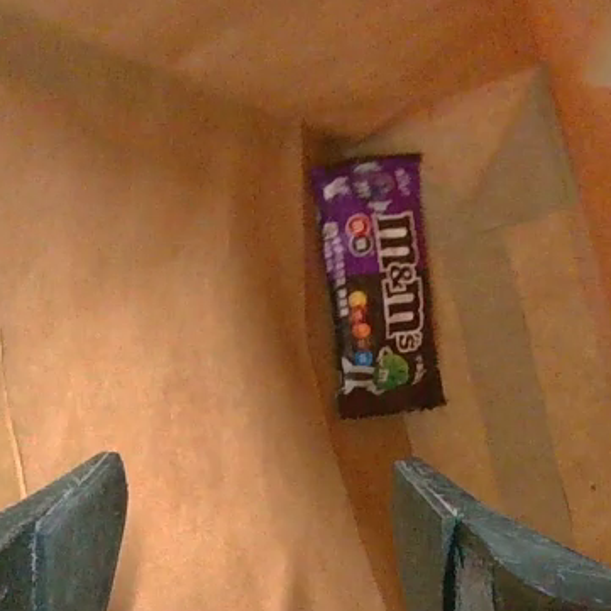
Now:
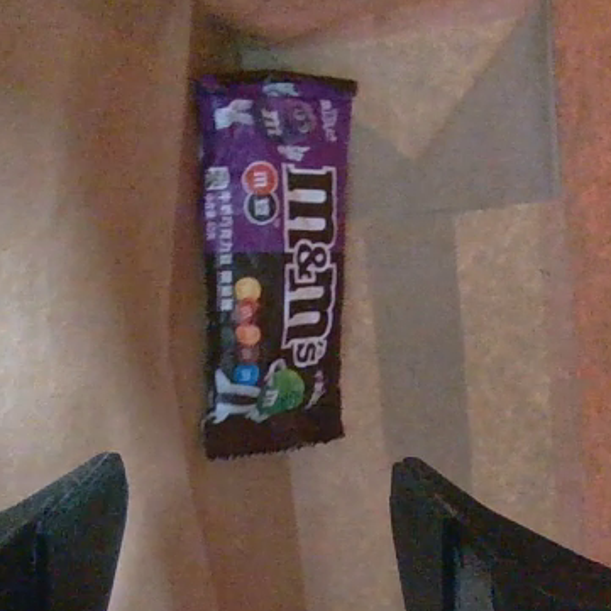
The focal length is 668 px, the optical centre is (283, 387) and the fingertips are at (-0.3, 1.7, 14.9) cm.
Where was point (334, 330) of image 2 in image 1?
[426, 325]
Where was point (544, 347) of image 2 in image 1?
[587, 314]
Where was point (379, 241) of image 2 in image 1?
[452, 257]
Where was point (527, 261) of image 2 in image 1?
[563, 253]
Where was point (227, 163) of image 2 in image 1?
[335, 219]
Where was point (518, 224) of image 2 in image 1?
[552, 229]
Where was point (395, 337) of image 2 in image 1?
[474, 327]
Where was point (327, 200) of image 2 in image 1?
[408, 234]
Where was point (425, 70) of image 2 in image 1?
[467, 136]
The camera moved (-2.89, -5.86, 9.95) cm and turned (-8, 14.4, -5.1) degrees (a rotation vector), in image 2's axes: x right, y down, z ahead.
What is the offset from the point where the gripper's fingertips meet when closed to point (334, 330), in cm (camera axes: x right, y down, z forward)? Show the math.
Match in image 1: (426, 325)
Lens distortion: small
Without the rotation = (426, 325) rotated by (8, -14.4, 5.1) degrees = (266, 237)
Parallax in y = 237 - 330 = -93 px
Pixels from centre = 237 - 387 = -150 px
Depth = (focal length * move down - pixels from centre * move ahead) / parallax = (668 * (-5.86) - (-150) * 9.95) / (-93) = (-3914.48 - (-1492.5)) / (-93) = -2421.98 / (-93) = 26.0 cm
Right of the camera = (x - centre x) * depth / focal length = (334 - 283) * 26.0 / 668 = 2.0 cm
Down from the camera = (y - centre y) * depth / focal length = (330 - 387) * 26.0 / 668 = -2.2 cm
From the fingertips = (right, down, depth) - fingertips = (2.0, -2.2, 26.0) - (-0.3, 1.7, 14.9) = (2.3, -3.9, 11.1) cm
Between the fingers? no
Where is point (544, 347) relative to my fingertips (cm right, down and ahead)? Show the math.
Match in image 1: (587, 314)
Lens distortion: small
Without the rotation = (587, 314) rotated by (8, -14.4, 5.1) degrees = (415, 246)
Parallax in x = 415 - 544 = -129 px
Pixels from centre = 415 - 283 = 132 px
Depth = (focal length * move right - pixels from centre * move ahead) / parallax = (668 * (-2.89) - 132 * 9.95) / (-129) = (-1930.52 - 1313.4) / (-129) = -3243.92 / (-129) = 25.1 cm
Right of the camera = (x - centre x) * depth / focal length = (544 - 283) * 25.1 / 668 = 9.8 cm
Down from the camera = (y - centre y) * depth / focal length = (347 - 387) * 25.1 / 668 = -1.5 cm
From the fingertips = (right, down, depth) - fingertips = (9.8, -1.5, 25.1) - (-0.3, 1.7, 14.9) = (10.1, -3.2, 10.2) cm
Between the fingers? no
